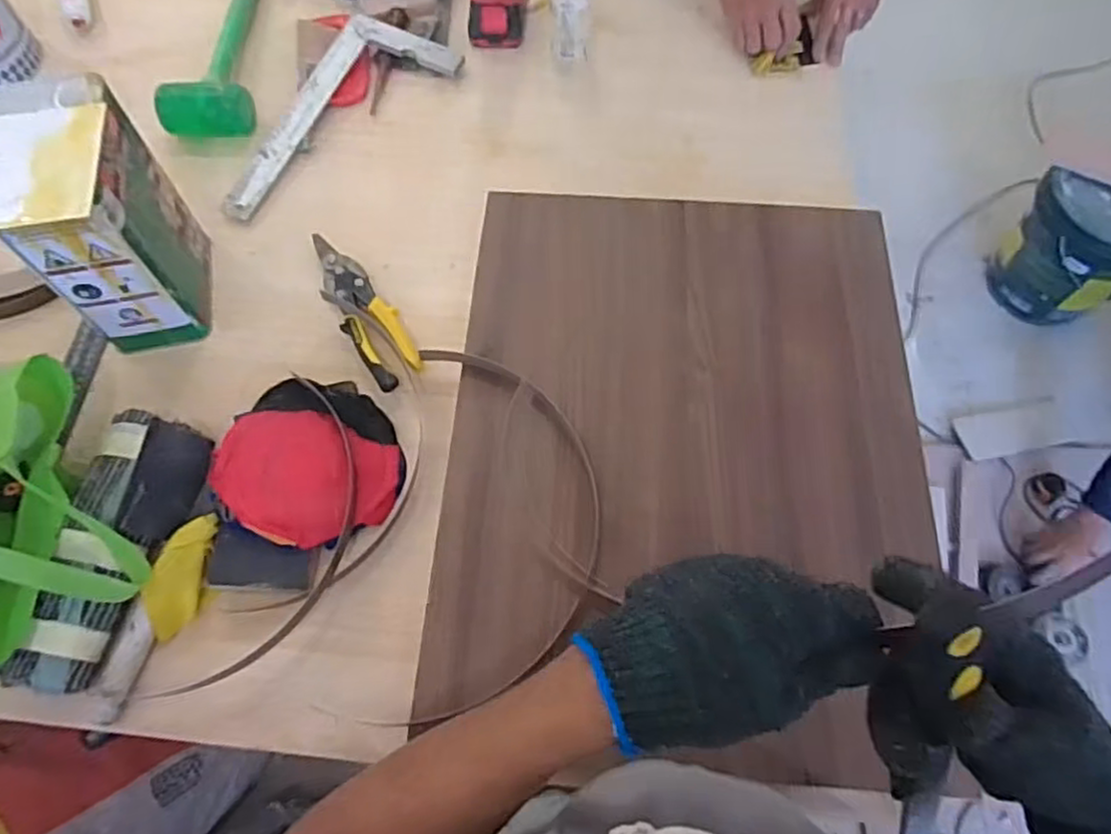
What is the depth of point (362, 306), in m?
0.776
